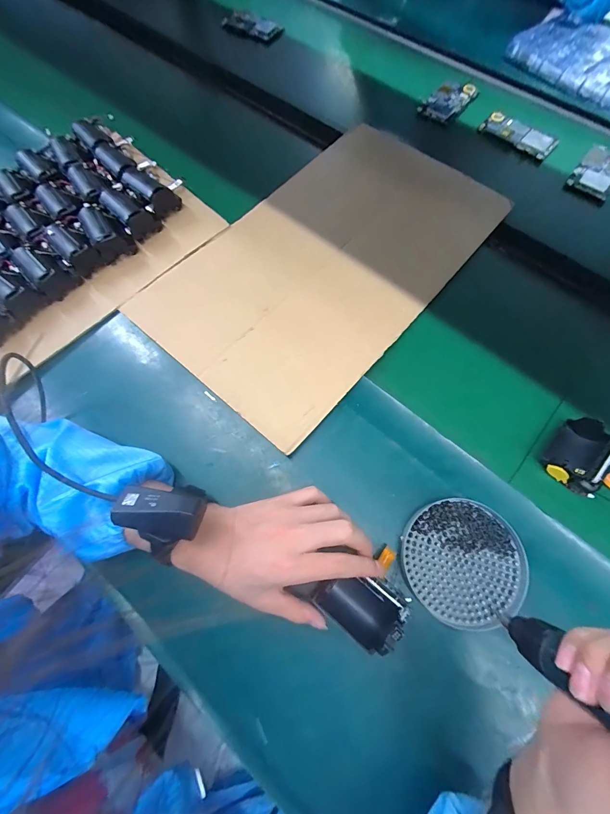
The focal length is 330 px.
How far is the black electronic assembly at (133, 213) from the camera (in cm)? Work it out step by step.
Endpoints: (101, 190), (153, 233)
True span ≈ 9.9 cm
Span in the image = √((153 − 101)² + (233 − 190)²) = 67 px
Depth = focal length × true span / span in the image = 330 × 9.9 / 67 = 48.8 cm
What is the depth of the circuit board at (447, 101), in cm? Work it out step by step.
Endpoints: (429, 120), (471, 83)
True span ≈ 10.0 cm
Span in the image = √((471 − 429)² + (120 − 83)²) = 56 px
Depth = focal length × true span / span in the image = 330 × 10.0 / 56 = 58.9 cm
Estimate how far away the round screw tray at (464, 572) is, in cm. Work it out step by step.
Endpoints: (464, 498), (464, 630)
True span ≈ 13.2 cm
Span in the image = 630 − 498 = 132 px
Depth = focal length × true span / span in the image = 330 × 13.2 / 132 = 33.0 cm
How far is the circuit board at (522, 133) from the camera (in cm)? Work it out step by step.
Endpoints: (485, 119), (551, 152)
True span ≈ 12.5 cm
Span in the image = √((551 − 485)² + (152 − 119)²) = 74 px
Depth = focal length × true span / span in the image = 330 × 12.5 / 74 = 55.7 cm
